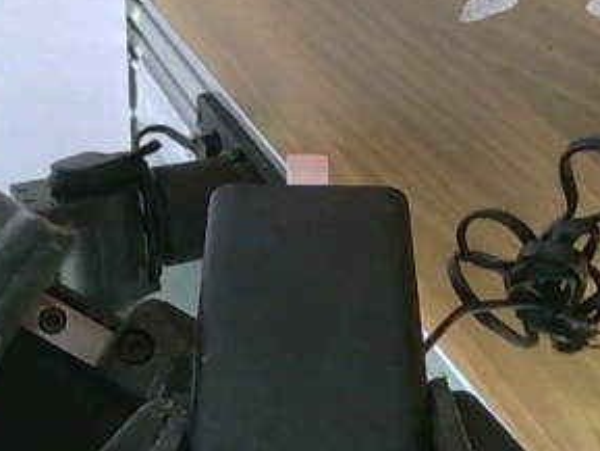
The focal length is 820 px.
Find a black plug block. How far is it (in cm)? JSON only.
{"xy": [304, 341], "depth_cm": 8.9}
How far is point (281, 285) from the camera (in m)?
0.093
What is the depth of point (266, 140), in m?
0.503
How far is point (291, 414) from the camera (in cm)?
8.4
